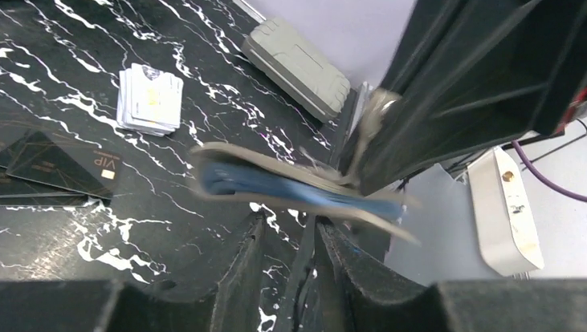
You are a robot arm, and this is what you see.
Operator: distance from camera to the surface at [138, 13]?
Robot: roughly 0.510m
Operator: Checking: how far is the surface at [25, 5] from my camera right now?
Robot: roughly 0.407m
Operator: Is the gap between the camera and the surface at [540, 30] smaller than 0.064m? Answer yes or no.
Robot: no
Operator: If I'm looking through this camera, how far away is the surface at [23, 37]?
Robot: roughly 0.386m
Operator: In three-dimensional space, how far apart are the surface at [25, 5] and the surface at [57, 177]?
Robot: roughly 0.235m
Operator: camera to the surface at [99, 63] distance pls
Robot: roughly 0.426m
